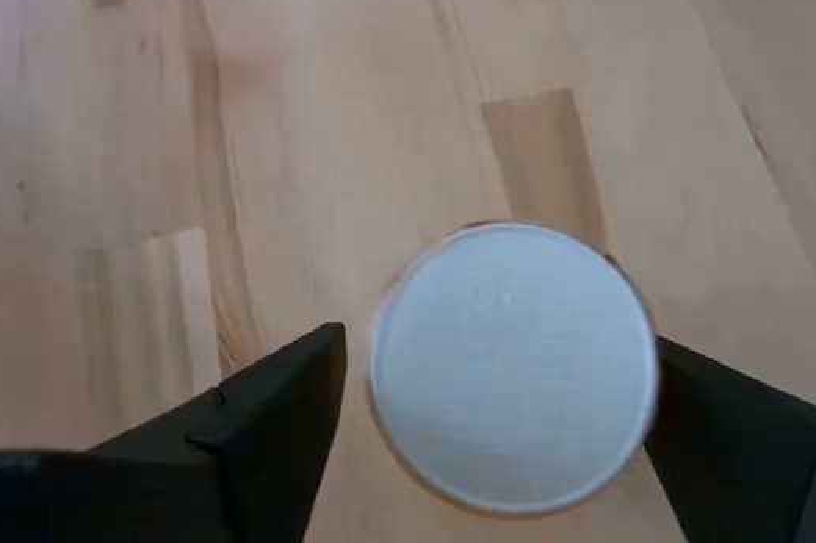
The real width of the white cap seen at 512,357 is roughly 4.3 cm.
